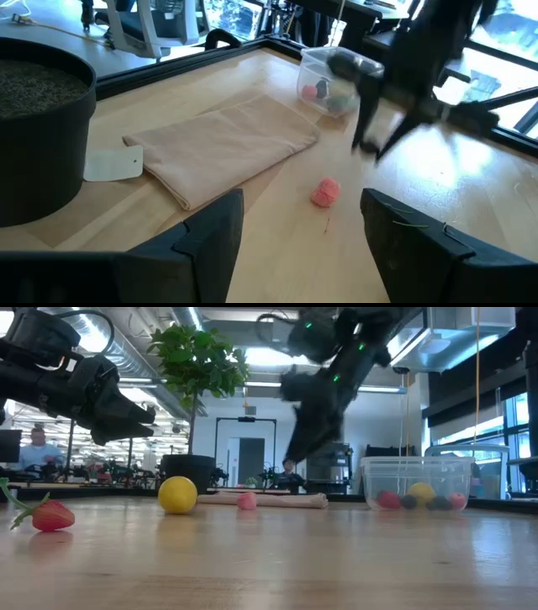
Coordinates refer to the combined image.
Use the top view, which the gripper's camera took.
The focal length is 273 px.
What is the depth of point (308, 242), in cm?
25.0
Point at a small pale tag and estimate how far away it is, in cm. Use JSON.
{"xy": [113, 164], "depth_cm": 24.8}
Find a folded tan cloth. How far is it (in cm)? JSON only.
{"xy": [228, 143], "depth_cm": 32.3}
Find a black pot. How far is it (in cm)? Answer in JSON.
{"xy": [38, 126], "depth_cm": 15.4}
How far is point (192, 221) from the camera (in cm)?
7.6
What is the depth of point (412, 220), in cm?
7.6
